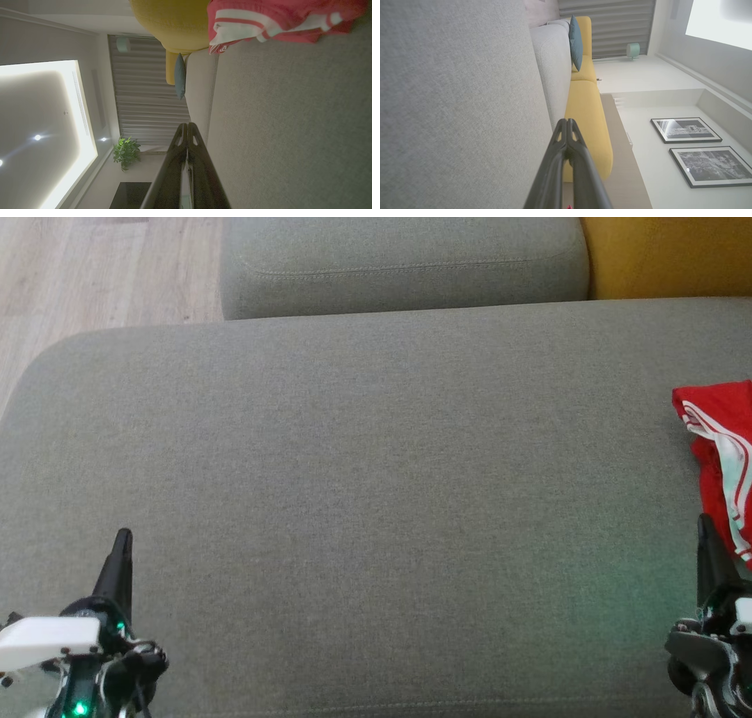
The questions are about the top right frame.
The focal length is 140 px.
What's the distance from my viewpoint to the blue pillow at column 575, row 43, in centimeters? 158.5 cm
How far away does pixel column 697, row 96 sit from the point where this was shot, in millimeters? 1980 mm
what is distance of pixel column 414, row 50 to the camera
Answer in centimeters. 10.8 cm
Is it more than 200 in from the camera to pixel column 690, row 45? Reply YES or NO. NO
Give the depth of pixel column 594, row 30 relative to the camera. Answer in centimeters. 336.8 cm
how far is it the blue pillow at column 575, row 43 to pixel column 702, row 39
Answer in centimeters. 220.4 cm
